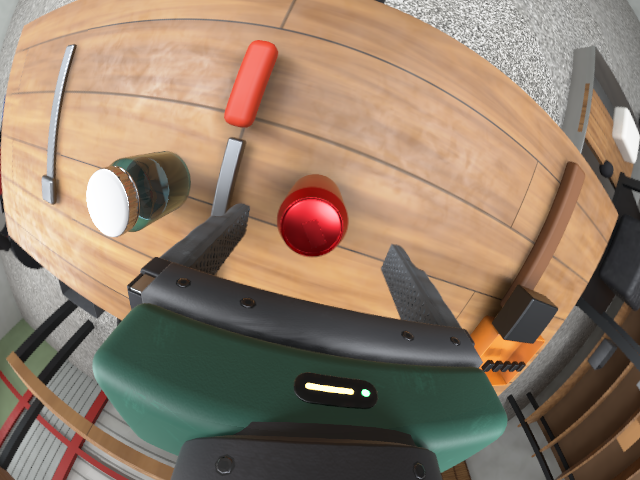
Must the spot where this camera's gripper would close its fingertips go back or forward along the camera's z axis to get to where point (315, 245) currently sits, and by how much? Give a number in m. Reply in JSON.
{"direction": "forward", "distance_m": 0.031}

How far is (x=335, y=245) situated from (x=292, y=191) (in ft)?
0.21

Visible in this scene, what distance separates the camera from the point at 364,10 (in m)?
0.22

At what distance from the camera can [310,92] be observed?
26.7cm

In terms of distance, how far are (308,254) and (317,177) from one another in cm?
9.5

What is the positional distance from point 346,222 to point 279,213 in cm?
6.0

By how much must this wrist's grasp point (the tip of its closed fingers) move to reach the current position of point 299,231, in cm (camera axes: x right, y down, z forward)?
(-1.7, -0.6, 2.7)

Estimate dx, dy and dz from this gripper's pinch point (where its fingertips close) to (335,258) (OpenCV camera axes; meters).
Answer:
(0.023, 0.028, 0.168)

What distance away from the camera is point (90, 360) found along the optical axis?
1.96 meters

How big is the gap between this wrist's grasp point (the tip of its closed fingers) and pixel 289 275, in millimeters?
193

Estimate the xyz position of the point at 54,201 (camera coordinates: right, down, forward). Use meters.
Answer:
(-0.566, -0.082, 0.297)

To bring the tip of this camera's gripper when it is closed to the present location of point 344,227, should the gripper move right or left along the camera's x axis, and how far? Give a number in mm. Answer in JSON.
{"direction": "right", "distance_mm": 23}

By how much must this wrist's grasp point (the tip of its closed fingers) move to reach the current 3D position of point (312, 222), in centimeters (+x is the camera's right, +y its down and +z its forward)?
(-0.5, -1.4, 2.3)

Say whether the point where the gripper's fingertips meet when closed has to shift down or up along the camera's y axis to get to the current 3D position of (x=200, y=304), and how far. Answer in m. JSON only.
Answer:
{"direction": "down", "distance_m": 0.018}

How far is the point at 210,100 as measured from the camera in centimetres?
26.7

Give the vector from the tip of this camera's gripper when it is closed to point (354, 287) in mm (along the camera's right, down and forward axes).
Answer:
(54, 74, 187)

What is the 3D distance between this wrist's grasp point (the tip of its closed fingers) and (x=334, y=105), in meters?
0.19

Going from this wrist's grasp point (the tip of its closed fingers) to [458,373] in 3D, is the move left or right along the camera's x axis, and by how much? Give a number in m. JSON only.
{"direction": "right", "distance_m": 0.042}

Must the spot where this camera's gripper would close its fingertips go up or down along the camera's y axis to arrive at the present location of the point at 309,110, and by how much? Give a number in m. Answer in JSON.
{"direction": "up", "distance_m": 0.160}

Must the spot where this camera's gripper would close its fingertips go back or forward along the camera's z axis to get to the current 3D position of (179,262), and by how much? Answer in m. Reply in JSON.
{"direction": "back", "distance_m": 0.098}
